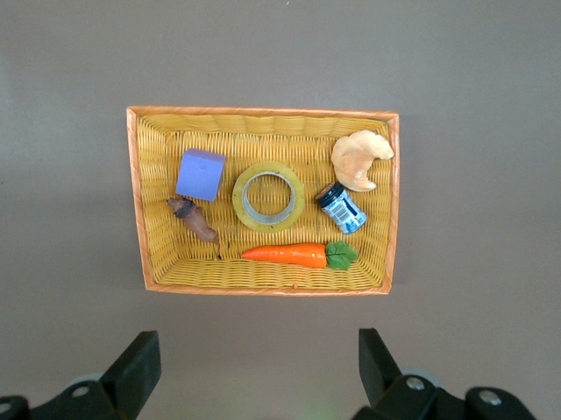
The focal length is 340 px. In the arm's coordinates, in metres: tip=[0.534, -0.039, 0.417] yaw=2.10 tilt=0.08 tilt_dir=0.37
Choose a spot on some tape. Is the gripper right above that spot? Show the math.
Tape: at (266, 223)
Spot straight below the gripper: (276, 198)
Gap right in the picture ≈ -0.016 m
Gap up in the picture ≈ -0.033 m
Picture right, in the arm's axes = (cos(yaw), sin(yaw)) = (cos(2.10), sin(2.10)) = (-0.505, 0.863)
Picture up, in the arm's axes = (-sin(yaw), cos(yaw)) = (-0.863, -0.505)
Move = gap right × picture right + gap up × picture up = -0.016 × (-0.505, 0.863) + (-0.033) × (-0.863, -0.505) = (0.037, 0.003) m
Target = tip + move = (0.534, -0.039) + (0.037, 0.003) = (0.571, -0.036) m
Distance to move = √(0.037² + 0.003²) = 0.037 m
Lined up (within 0.02 m)? 0.037 ≥ 0.02, so no
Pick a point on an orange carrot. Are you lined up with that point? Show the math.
Orange carrot: at (310, 255)
Spot straight below the gripper: (276, 198)
Gap right in the picture ≈ 0.056 m
Gap up in the picture ≈ -0.093 m
Picture right, in the arm's axes = (cos(yaw), sin(yaw)) = (cos(2.10), sin(2.10)) = (-0.505, 0.863)
Picture up, in the arm's axes = (-sin(yaw), cos(yaw)) = (-0.863, -0.505)
Move = gap right × picture right + gap up × picture up = 0.056 × (-0.505, 0.863) + (-0.093) × (-0.863, -0.505) = (0.052, 0.095) m
Target = tip + move = (0.534, -0.039) + (0.052, 0.095) = (0.586, 0.056) m
Distance to move = √(0.052² + 0.095²) = 0.108 m
Lined up (within 0.02 m)? 0.108 ≥ 0.02, so no
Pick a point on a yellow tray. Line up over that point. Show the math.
Yellow tray: at (293, 137)
Spot straight below the gripper: (276, 198)
Gap right in the picture ≈ 0.029 m
Gap up in the picture ≈ 0.100 m
Picture right, in the arm's axes = (cos(yaw), sin(yaw)) = (cos(2.10), sin(2.10)) = (-0.505, 0.863)
Picture up, in the arm's axes = (-sin(yaw), cos(yaw)) = (-0.863, -0.505)
Move = gap right × picture right + gap up × picture up = 0.029 × (-0.505, 0.863) + 0.100 × (-0.863, -0.505) = (-0.101, -0.025) m
Target = tip + move = (0.534, -0.039) + (-0.101, -0.025) = (0.433, -0.064) m
Distance to move = √((-0.101)² + (-0.025)²) = 0.104 m
Lined up before moving (within 0.02 m)? 0.104 ≥ 0.02, so no
